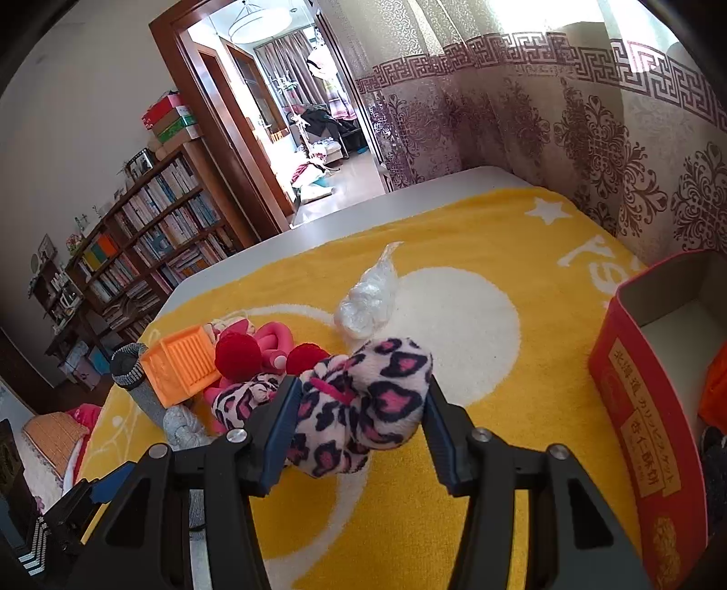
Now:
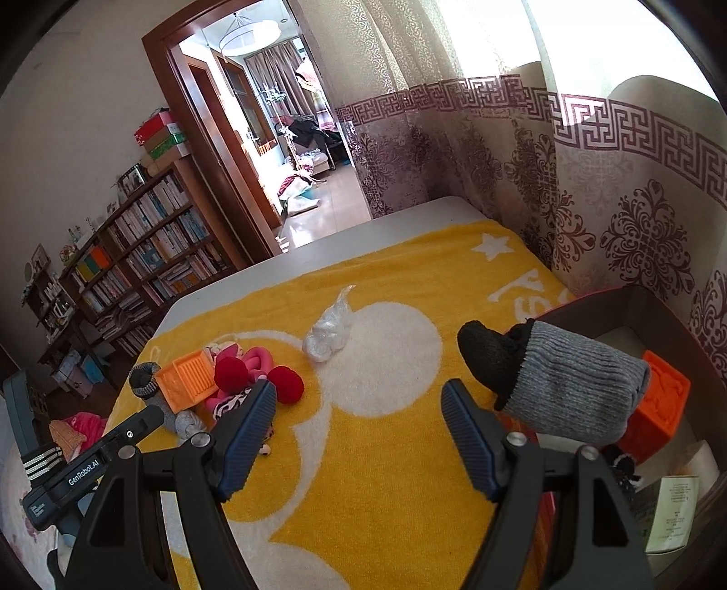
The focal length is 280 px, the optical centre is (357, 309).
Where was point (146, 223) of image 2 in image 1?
[154, 208]
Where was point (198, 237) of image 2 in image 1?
[209, 222]
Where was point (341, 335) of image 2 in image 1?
[387, 304]
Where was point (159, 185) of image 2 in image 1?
[168, 169]
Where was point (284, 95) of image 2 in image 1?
[296, 84]
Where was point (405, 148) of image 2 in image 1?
[439, 111]
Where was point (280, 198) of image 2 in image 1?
[293, 185]
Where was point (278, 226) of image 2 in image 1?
[292, 214]
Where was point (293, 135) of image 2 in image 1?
[306, 123]
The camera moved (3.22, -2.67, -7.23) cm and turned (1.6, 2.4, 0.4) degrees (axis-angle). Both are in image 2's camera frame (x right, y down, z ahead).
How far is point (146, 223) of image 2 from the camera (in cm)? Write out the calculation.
In image 1: (154, 208)
Lens distortion: too large to triangulate
Estimated depth ≈ 132.2 cm
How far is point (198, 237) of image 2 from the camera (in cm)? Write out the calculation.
In image 1: (209, 222)
Lens distortion: too large to triangulate
Estimated depth ≈ 146.2 cm
